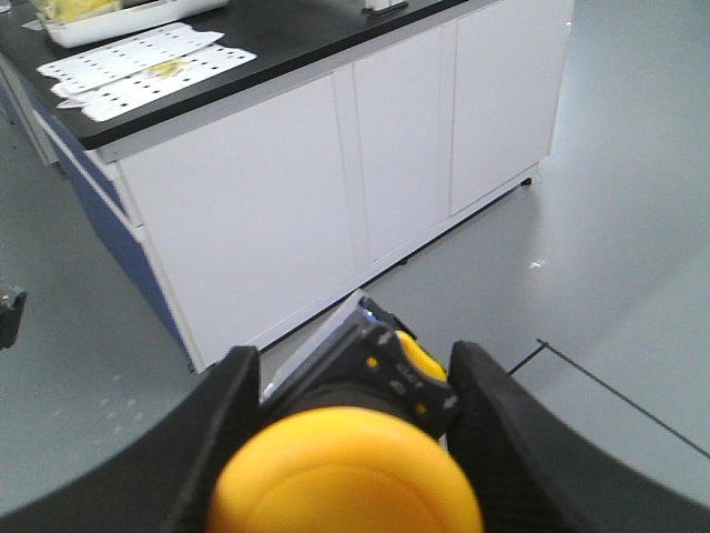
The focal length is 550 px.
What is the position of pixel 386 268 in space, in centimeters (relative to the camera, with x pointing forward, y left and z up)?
(167.2, -9.6, -6.1)

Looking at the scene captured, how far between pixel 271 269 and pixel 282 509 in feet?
4.227

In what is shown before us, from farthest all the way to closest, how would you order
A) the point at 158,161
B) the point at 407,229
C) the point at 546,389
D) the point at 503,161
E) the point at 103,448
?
the point at 503,161 > the point at 407,229 > the point at 546,389 > the point at 103,448 > the point at 158,161

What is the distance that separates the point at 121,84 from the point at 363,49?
1.638 ft

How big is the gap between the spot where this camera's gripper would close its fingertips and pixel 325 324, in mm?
15

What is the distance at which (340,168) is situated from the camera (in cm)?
132.6

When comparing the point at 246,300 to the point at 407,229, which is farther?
the point at 407,229

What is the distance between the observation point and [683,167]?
2001 millimetres

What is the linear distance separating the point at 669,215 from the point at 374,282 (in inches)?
38.90

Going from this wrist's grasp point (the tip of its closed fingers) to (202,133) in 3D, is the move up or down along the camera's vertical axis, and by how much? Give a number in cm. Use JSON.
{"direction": "up", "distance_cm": 24.6}

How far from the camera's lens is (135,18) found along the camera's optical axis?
121.4 cm

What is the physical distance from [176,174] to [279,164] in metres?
0.231

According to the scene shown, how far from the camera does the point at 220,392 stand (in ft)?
0.313

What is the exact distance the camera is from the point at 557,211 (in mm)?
1874

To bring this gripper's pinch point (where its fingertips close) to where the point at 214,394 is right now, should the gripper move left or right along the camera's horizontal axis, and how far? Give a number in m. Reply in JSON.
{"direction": "left", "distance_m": 0.024}

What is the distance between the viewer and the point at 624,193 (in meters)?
1.911

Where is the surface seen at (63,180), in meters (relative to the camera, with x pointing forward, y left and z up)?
(2.275, 1.195, 0.278)

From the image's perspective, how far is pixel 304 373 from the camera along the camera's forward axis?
102 mm

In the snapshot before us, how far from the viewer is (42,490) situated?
1190 mm

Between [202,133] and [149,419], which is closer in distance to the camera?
[202,133]

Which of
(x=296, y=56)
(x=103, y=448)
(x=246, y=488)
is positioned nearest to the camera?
(x=246, y=488)

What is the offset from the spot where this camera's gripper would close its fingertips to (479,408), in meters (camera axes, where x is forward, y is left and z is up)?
(-0.025, -0.022, 0.002)

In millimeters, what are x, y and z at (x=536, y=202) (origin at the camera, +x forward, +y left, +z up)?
(1923, -632, 159)

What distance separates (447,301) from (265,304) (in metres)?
0.534

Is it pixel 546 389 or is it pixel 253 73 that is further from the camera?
pixel 546 389

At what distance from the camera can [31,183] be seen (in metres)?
2.283

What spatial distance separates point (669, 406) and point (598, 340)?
0.225 meters
